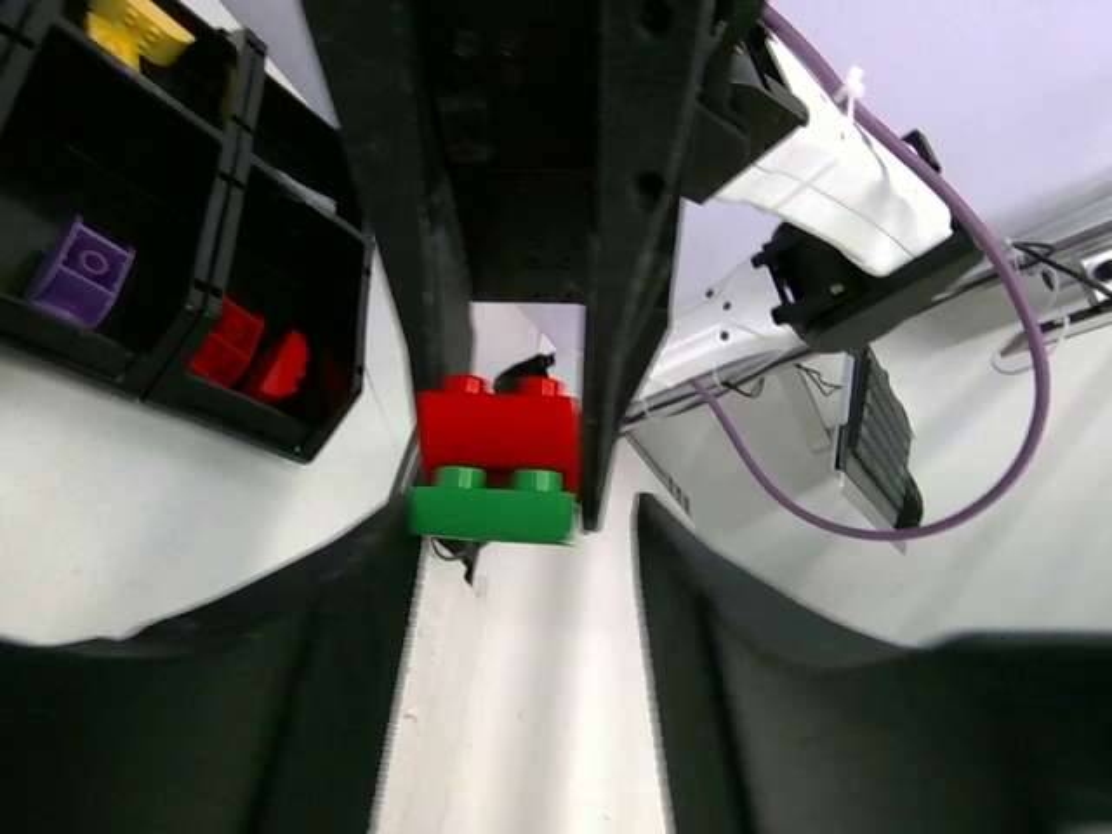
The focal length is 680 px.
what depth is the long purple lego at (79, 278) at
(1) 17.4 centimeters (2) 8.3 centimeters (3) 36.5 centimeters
3

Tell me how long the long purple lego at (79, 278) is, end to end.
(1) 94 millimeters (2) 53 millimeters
2

